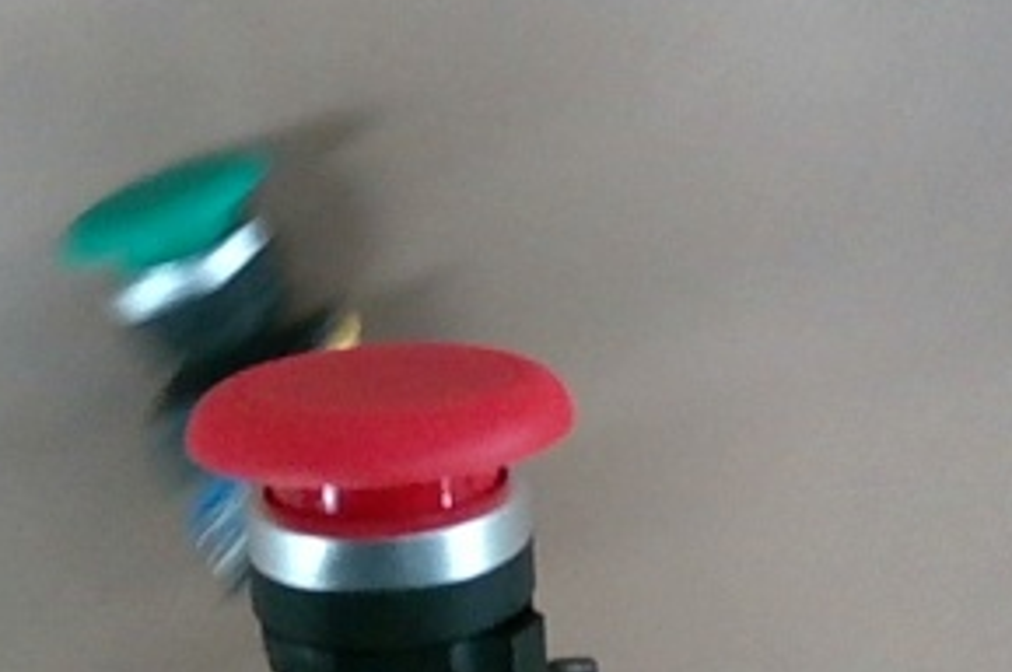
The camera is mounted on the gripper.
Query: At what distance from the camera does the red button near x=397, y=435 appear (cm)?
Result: 13.9
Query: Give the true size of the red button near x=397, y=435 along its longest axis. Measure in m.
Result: 0.040
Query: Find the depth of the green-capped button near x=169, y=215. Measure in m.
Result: 0.252
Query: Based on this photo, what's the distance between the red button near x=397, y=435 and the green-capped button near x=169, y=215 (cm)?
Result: 12.7
